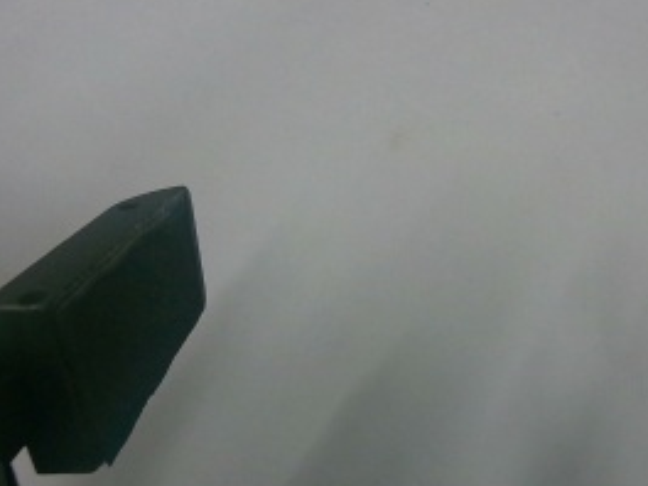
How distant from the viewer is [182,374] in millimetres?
142

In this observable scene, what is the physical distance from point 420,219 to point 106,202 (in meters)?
0.102

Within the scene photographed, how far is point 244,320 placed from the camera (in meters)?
0.146

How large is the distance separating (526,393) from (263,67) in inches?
5.85

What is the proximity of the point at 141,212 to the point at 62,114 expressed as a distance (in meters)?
0.147

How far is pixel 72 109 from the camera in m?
0.214

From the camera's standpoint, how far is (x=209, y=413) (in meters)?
0.134

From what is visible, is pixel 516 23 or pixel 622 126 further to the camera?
pixel 516 23

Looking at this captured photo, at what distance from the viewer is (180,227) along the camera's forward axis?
9.4 cm

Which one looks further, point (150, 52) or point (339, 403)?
point (150, 52)

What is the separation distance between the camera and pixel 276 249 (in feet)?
0.514

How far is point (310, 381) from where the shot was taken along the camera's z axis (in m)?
0.132

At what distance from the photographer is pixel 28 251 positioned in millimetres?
177

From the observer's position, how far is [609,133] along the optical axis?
152mm

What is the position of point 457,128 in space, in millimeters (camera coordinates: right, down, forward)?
(43, -36, 166)

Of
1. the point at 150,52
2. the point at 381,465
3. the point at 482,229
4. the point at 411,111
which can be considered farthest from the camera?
the point at 150,52

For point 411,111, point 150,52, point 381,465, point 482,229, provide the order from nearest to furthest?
point 381,465
point 482,229
point 411,111
point 150,52

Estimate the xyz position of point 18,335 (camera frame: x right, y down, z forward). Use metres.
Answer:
(-0.035, 0.011, 0.068)

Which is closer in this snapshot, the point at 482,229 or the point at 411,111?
the point at 482,229

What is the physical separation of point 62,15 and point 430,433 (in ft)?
0.796

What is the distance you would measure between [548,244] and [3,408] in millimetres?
121

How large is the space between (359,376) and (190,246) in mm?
56

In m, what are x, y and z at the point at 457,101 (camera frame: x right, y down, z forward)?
(0.045, -0.047, 0.173)
